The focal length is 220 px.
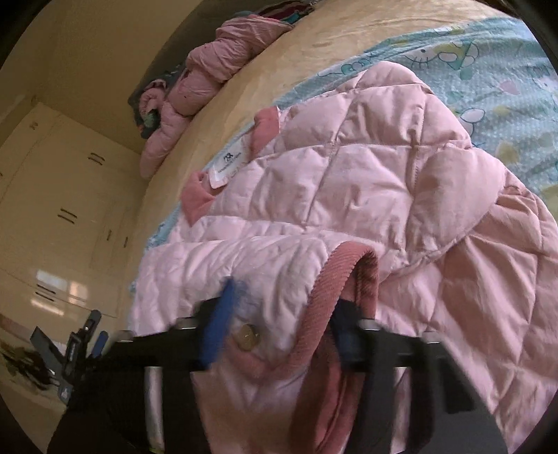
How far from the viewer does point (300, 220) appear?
16.7cm

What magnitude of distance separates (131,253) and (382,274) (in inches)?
45.39

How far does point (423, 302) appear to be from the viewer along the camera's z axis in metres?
0.103

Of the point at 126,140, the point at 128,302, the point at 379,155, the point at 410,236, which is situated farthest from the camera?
the point at 126,140

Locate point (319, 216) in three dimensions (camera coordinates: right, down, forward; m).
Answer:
(0.030, -0.008, 0.157)

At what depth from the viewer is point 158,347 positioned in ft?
0.197

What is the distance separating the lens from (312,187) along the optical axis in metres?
0.167

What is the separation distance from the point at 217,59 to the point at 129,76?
140.5 centimetres

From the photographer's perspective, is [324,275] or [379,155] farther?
[379,155]

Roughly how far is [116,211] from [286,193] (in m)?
2.394

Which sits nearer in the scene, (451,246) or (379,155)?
(451,246)

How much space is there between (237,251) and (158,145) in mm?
1350

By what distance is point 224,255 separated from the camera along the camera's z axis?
0.155 meters

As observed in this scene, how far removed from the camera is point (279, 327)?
90 mm

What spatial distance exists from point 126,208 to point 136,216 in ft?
0.492

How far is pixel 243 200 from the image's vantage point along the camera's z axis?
217mm

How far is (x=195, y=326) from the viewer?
7.6 cm

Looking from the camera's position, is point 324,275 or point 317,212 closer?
point 324,275

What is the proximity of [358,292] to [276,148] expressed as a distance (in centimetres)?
16.6

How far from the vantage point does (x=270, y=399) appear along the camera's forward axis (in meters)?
0.091

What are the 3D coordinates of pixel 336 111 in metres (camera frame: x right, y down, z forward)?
(0.053, -0.106, 0.173)

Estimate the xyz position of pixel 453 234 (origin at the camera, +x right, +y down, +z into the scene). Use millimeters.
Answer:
(98, 4, 92)

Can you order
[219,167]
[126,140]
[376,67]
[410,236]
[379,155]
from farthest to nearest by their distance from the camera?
[126,140]
[219,167]
[376,67]
[379,155]
[410,236]
